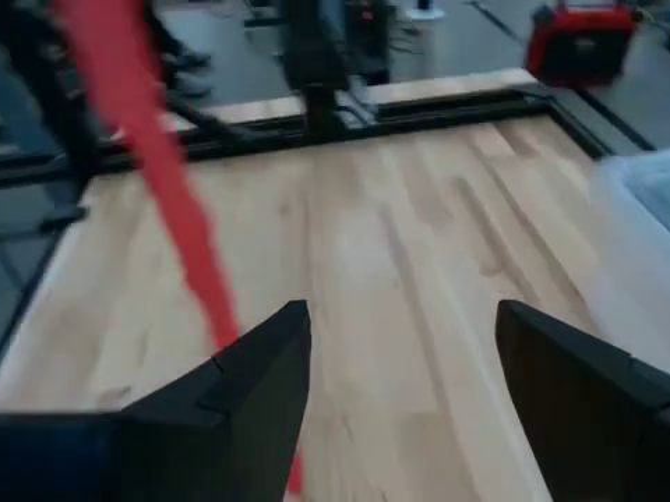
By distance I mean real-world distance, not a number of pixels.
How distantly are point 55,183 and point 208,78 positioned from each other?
7.642ft

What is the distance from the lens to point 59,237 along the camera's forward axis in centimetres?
60.2

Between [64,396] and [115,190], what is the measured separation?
13.28 inches

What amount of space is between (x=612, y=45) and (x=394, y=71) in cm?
117.0

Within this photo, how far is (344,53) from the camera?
61.1 cm

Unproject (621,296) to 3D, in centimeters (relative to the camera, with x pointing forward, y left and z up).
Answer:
(38.9, -26.1, -4.1)

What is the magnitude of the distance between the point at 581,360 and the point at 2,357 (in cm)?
54.9

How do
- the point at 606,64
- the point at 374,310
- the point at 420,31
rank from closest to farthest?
1. the point at 374,310
2. the point at 606,64
3. the point at 420,31

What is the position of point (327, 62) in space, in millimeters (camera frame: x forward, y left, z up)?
(609, 9, 257)

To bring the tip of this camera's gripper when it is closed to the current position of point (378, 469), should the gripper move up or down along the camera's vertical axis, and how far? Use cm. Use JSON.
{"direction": "down", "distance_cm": 14.9}

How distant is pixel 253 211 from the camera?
0.596 metres

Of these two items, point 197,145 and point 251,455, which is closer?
point 251,455

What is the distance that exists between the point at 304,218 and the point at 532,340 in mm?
498

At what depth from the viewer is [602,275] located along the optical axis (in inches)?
16.40

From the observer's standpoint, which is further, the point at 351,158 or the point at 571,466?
the point at 351,158

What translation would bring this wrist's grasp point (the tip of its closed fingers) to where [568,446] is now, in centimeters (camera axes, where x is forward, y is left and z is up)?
(-3.4, -2.2, -1.6)

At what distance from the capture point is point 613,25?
2141 millimetres

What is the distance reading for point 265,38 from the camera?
3.193 meters

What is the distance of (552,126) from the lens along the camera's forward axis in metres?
0.671

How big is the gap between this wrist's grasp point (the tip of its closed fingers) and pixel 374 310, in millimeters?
349

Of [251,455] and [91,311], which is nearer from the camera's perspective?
[251,455]

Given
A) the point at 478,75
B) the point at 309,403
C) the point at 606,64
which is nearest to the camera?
the point at 309,403

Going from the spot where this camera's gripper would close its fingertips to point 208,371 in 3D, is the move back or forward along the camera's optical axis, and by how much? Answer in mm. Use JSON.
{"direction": "back", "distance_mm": 38}

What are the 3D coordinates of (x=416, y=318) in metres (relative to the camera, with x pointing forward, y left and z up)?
(0.440, -0.081, -0.067)

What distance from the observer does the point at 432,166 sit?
0.625 meters

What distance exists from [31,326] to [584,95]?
259.6cm

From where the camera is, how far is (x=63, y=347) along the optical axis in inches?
18.38
